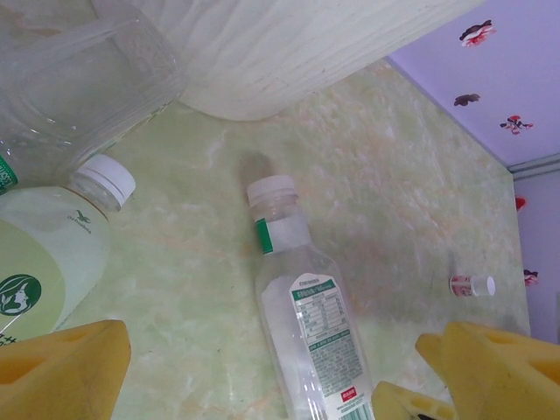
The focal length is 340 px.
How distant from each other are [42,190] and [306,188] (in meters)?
0.231

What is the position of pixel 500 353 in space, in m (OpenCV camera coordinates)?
(0.047, 0.030, 0.072)

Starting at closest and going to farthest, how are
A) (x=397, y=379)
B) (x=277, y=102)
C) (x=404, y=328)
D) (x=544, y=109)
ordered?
(x=277, y=102) → (x=397, y=379) → (x=404, y=328) → (x=544, y=109)

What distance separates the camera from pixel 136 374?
0.717ft

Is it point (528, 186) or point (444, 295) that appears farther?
point (528, 186)

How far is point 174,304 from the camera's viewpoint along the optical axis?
0.243 metres

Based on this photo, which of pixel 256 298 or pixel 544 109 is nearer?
pixel 256 298

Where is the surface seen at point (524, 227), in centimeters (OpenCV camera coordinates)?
(55.8, 4.2, 77.7)

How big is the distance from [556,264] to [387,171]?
1.760 feet

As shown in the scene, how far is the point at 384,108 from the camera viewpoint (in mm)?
472

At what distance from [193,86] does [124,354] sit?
0.662 feet

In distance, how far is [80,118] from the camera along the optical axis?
0.743 ft

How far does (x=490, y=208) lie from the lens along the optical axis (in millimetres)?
648

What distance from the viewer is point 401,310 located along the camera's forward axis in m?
0.409

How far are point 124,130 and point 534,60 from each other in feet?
1.980

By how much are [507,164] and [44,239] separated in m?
0.919

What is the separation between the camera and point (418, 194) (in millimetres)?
486

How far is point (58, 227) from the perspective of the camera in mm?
157

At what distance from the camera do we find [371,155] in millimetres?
431

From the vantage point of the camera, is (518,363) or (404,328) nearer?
(518,363)

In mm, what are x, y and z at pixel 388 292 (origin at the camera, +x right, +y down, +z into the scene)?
(127, 97, 401)

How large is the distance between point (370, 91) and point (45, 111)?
0.375 metres

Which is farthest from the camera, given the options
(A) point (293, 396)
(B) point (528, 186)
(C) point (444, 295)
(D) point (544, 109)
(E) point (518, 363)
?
(B) point (528, 186)
